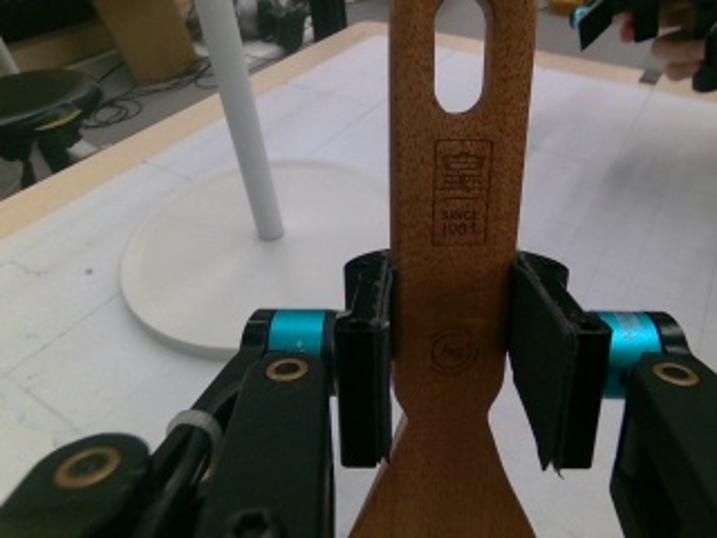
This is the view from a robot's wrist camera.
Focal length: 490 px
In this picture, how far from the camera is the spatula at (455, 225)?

The depth is 92 mm.

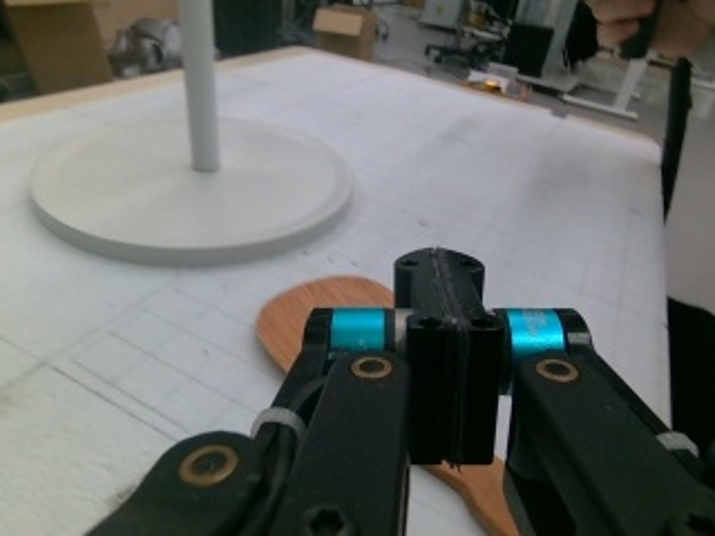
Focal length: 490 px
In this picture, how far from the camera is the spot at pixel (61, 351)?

The depth is 211 mm.

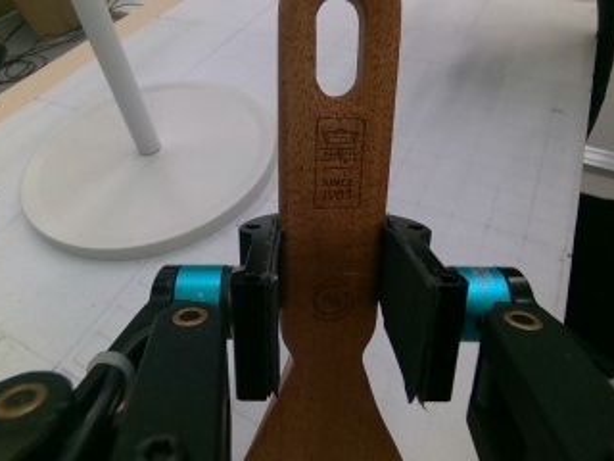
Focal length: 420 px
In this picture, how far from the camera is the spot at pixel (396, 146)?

The depth is 342 mm.

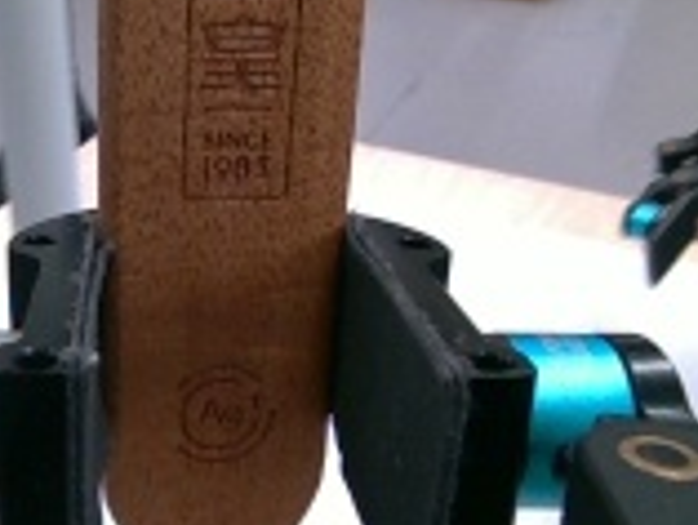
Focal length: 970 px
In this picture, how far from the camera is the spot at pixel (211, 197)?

The depth is 94 mm.

